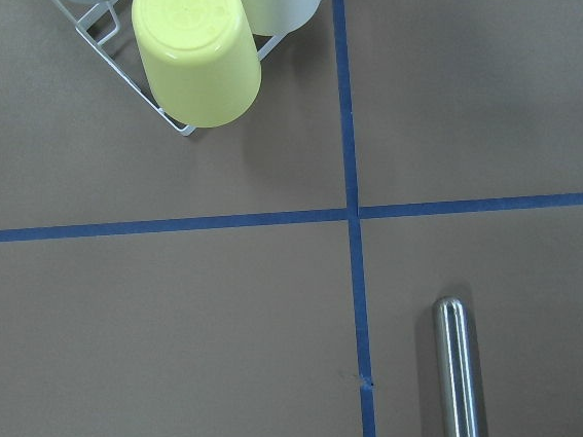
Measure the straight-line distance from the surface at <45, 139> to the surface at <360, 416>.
I'd say 13.6 in.
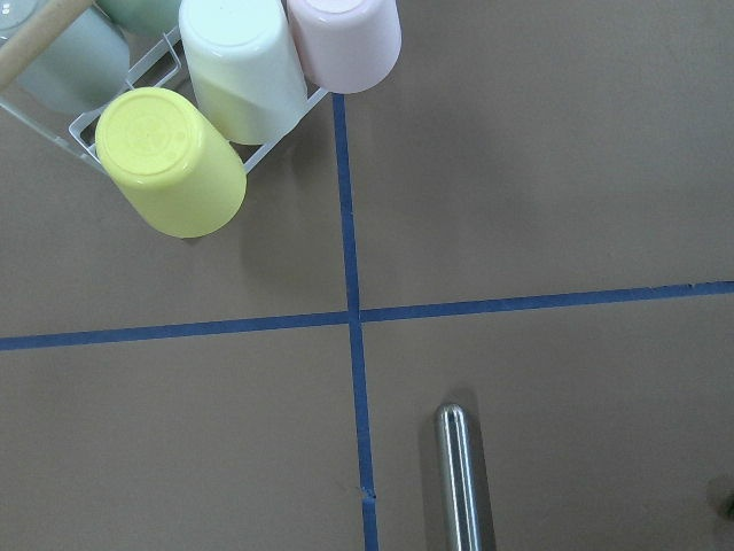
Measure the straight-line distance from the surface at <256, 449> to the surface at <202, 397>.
I'd say 2.3 in.
